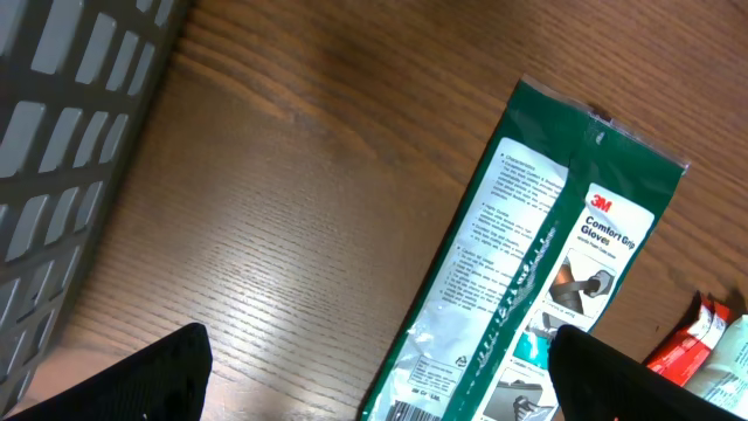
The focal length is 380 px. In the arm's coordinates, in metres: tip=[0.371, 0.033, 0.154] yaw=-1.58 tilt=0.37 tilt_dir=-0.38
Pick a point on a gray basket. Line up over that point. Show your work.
Gray basket: at (84, 47)
Spot straight below the gripper: (342, 235)
Error right in the picture ≈ -0.097 m
Error up in the picture ≈ 0.087 m
Picture right, in the arm's axes = (cos(yaw), sin(yaw)) = (cos(-1.58), sin(-1.58)) = (-0.009, -1.000)
Picture up, in the arm's axes = (-sin(yaw), cos(yaw)) = (1.000, -0.009)
Move = error right × picture right + error up × picture up = -0.097 × (-0.009, -1.000) + 0.087 × (1.000, -0.009) = (0.088, 0.096) m
Goal = tip + move = (0.371, 0.033) + (0.088, 0.096) = (0.459, 0.129) m
Distance to move = √(0.088² + 0.096²) = 0.130 m
Lined up to begin with (within 0.02 m)? 0.130 ≥ 0.02, so no
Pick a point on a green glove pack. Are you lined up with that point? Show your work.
Green glove pack: at (569, 192)
Spot straight below the gripper: (342, 235)
Error right in the picture ≈ 0.151 m
Error up in the picture ≈ 0.029 m
Picture right, in the arm's axes = (cos(yaw), sin(yaw)) = (cos(-1.58), sin(-1.58)) = (-0.009, -1.000)
Picture up, in the arm's axes = (-sin(yaw), cos(yaw)) = (1.000, -0.009)
Move = error right × picture right + error up × picture up = 0.151 × (-0.009, -1.000) + 0.029 × (1.000, -0.009) = (0.028, -0.151) m
Goal = tip + move = (0.371, 0.033) + (0.028, -0.151) = (0.399, -0.118) m
Distance to move = √(0.028² + (-0.151)²) = 0.154 m
Lined up (within 0.02 m)? 0.154 ≥ 0.02, so no
